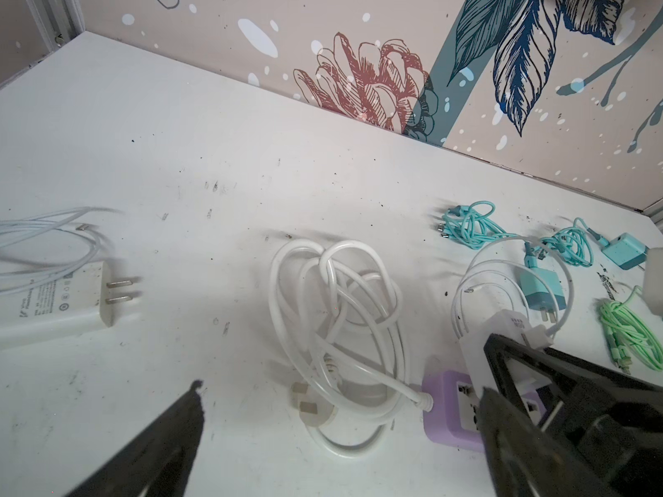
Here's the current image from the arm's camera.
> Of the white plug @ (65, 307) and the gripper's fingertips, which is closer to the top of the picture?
The white plug @ (65, 307) is nearer the top of the picture than the gripper's fingertips.
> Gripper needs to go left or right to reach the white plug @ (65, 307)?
That's left.
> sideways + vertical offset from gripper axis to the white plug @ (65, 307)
It's 18.5 cm left and 3.4 cm down.
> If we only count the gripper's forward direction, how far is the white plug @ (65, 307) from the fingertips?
8.7 cm ahead.
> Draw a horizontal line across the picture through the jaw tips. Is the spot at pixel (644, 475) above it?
No.
